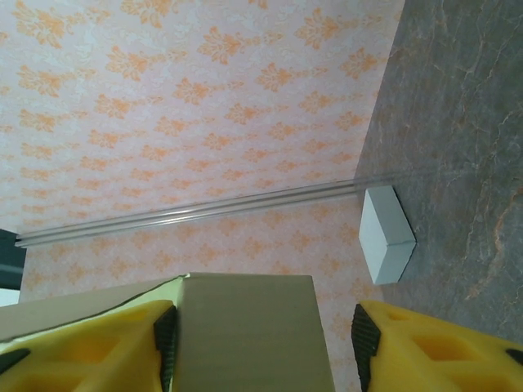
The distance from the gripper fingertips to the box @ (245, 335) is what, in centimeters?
1.0 centimeters
